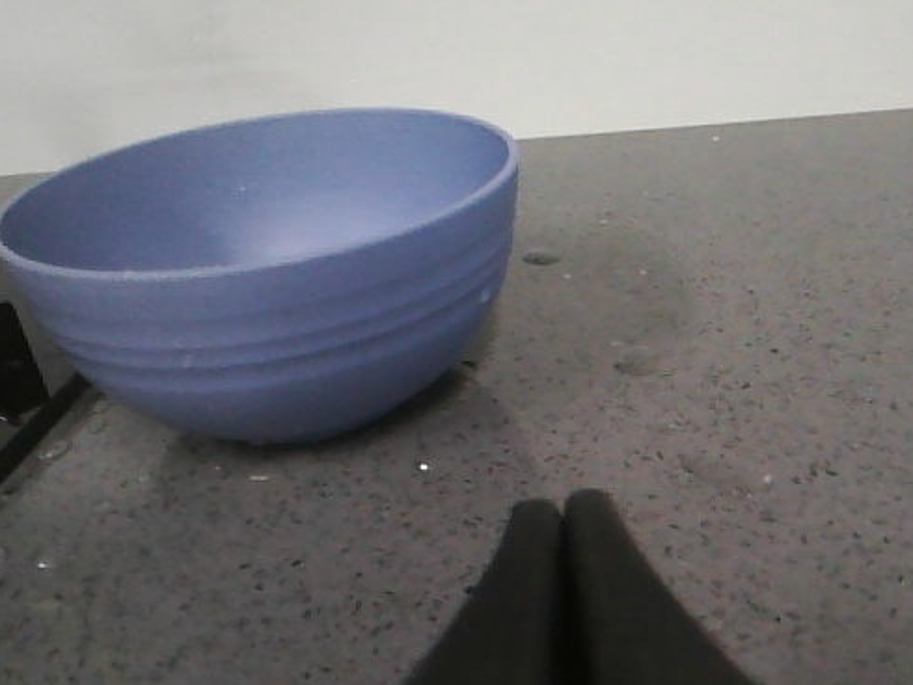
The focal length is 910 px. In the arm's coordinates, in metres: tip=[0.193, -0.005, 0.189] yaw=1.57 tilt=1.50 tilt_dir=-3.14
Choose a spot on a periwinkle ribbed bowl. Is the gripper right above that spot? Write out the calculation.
Periwinkle ribbed bowl: pixel (263, 270)
Spot straight below the gripper: below the image
Error right in the image ~ -0.066 m
Error up in the image ~ 0.099 m
Image right, in the arm's axes = (cos(yaw), sin(yaw)) = (cos(1.57), sin(1.57)) = (0.001, 1.000)
Image up, in the arm's axes = (-sin(yaw), cos(yaw)) = (-1.000, 0.001)
Move = error right * image right + error up * image up = -0.066 * (0.001, 1.000) + 0.099 * (-1.000, 0.001) = (-0.099, -0.066) m
New position = tip + move = (0.193, -0.005) + (-0.099, -0.066) = (0.094, -0.071) m
Length of the move = sqrt((-0.099)**2 + (-0.066)**2) = 0.119 m
Lined up (within 0.02 m)? 0.119 >= 0.02, so no
